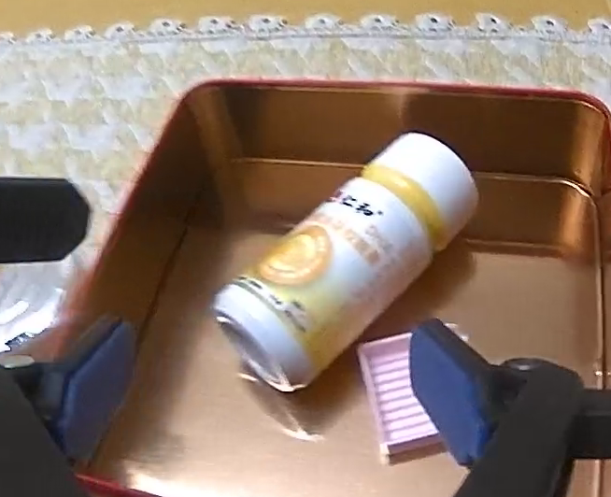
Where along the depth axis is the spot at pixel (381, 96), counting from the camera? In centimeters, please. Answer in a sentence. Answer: The distance between the lens and the spot at pixel (381, 96) is 28.8 centimeters.
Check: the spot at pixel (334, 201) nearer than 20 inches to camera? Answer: Yep
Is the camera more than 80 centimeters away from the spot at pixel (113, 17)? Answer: Nope
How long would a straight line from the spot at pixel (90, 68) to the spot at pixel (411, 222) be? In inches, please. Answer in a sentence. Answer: A string stretched from the spot at pixel (90, 68) to the spot at pixel (411, 222) would measure 10.7 inches.
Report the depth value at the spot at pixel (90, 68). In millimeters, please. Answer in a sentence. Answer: Looking through the camera, the spot at pixel (90, 68) is about 427 millimeters away.
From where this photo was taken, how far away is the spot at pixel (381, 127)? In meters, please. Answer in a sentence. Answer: The camera sees the spot at pixel (381, 127) at a depth of 0.301 meters.
